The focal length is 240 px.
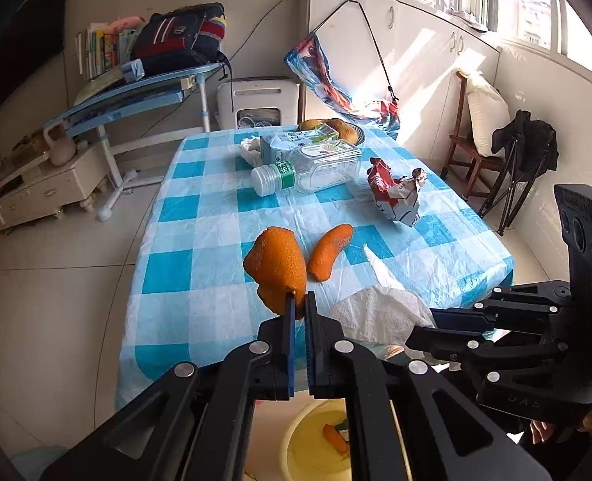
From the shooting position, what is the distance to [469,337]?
106 mm

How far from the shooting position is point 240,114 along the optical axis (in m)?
0.970

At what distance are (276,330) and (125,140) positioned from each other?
4.987 ft

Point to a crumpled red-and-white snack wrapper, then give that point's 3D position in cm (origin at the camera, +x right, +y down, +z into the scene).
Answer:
(395,191), at (12.2, -5.9, 27.3)

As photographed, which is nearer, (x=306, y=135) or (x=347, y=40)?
(x=306, y=135)

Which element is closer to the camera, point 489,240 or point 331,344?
point 331,344

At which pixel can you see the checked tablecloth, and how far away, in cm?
(204, 227), 28.0 cm

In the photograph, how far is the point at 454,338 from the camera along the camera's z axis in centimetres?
11.2

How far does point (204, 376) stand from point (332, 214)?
26.4 cm

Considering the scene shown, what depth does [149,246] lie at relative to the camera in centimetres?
25.2

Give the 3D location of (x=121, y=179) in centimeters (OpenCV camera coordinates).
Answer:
(-99.7, -34.7, 107.6)

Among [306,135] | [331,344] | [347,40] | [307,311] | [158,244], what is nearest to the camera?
[331,344]

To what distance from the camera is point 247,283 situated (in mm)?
226

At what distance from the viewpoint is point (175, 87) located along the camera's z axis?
64.4 centimetres

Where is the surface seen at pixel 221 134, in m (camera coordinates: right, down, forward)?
(-0.170, -0.243, 0.494)

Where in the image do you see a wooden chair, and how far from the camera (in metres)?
(469, 149), 0.974 metres

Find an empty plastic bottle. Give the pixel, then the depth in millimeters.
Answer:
(308, 170), 308 millimeters

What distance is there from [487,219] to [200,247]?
4.566ft

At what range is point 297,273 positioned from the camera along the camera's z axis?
124 millimetres

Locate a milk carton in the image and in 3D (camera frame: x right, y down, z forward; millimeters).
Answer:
(297, 141), at (2, -153, 349)

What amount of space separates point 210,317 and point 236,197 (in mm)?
184

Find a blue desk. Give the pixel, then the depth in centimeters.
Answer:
[140,90], 60.8 centimeters

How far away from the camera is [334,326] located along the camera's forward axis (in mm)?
92
